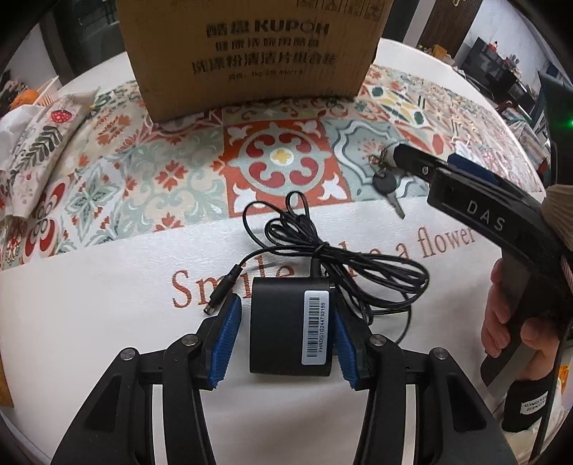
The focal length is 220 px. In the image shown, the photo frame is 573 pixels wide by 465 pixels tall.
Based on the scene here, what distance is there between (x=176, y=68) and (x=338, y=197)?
177mm

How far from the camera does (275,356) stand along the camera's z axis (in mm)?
91

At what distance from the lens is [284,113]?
0.624 ft

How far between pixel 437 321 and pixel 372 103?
0.249m

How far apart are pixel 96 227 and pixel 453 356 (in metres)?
0.319

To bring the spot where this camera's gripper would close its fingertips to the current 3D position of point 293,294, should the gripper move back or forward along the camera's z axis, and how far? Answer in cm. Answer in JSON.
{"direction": "back", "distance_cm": 3.1}

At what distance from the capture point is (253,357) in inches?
3.63

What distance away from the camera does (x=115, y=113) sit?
18.5cm

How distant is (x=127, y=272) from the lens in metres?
0.127

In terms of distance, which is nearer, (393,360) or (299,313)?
(393,360)

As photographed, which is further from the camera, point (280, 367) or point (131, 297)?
point (131, 297)

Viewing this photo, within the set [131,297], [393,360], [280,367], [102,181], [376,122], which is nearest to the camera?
[393,360]

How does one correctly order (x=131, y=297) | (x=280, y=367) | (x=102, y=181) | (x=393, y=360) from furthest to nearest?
1. (x=102, y=181)
2. (x=131, y=297)
3. (x=280, y=367)
4. (x=393, y=360)

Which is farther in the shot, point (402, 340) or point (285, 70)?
point (285, 70)

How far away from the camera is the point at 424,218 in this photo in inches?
6.45

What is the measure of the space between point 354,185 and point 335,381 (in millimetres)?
145

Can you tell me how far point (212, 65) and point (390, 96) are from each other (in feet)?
0.790

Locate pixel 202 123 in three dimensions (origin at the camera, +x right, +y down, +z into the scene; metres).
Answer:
(-0.078, -0.115, 0.179)

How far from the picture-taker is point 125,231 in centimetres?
13.7

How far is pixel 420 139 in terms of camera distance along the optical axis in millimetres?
204

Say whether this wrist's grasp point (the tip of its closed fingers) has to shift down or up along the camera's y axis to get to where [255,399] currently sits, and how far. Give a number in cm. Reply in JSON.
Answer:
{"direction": "down", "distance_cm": 6.1}

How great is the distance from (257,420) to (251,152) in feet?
0.645

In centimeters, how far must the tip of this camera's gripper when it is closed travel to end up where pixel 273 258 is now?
2.8

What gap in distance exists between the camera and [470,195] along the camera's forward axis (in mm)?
72

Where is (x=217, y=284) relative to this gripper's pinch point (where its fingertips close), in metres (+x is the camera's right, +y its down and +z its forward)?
(-0.042, -0.009, 0.001)

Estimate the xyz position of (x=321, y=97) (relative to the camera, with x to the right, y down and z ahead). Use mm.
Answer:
(42, -165, 207)

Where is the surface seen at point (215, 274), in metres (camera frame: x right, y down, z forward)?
(-0.044, 0.020, 0.134)
